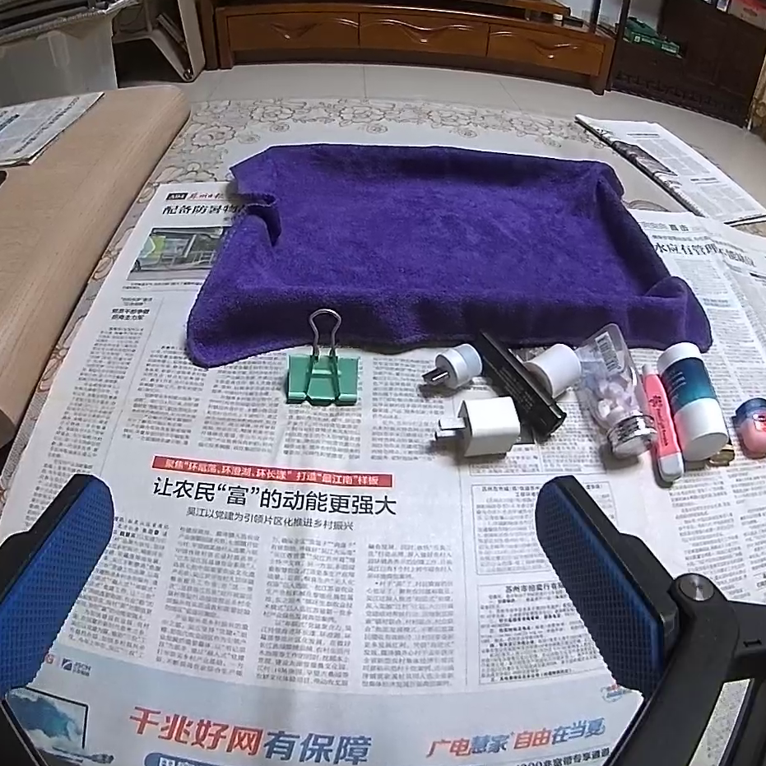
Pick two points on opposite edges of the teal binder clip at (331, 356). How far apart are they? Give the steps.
True span ≈ 3.9 cm
Endpoints: (290, 355), (356, 357)
Apparent span = √((356 - 290)² + (357 - 355)²) = 66 px
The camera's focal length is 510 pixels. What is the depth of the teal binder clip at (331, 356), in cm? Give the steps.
Depth = focal length · true span / apparent span = 510 · 3.9 / 66 = 30.1 cm
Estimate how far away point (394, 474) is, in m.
0.263
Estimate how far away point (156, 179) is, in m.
0.483
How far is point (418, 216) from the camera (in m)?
0.416
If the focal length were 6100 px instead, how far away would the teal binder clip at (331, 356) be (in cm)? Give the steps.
Depth = focal length · true span / apparent span = 6100 · 3.9 / 66 = 360.5 cm
